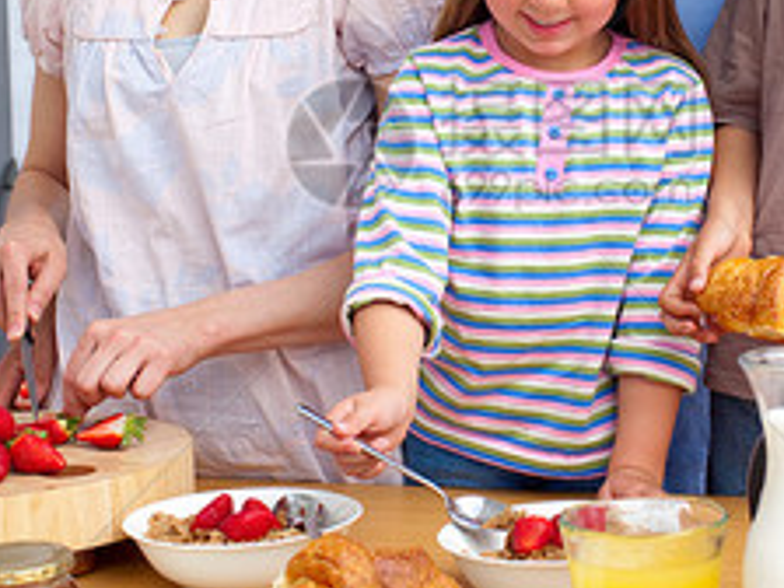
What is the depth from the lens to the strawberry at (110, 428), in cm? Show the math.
Opposite edges: (75, 438), (145, 421)
True span across the line of sight ~ 5.8 cm
Apparent span = sqrt((145 - 75)**2 + (438 - 421)**2) = 72 px
Focal length ~ 1780 px
Depth = focal length * true span / apparent span = 1780 * 5.8 / 72 = 143.4 cm
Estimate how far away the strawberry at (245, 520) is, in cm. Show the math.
Opposite edges: (221, 524), (278, 524)
True span across the line of sight ~ 4.0 cm
Apparent span = 278 - 221 = 57 px
Depth = focal length * true span / apparent span = 1780 * 4.0 / 57 = 124.9 cm
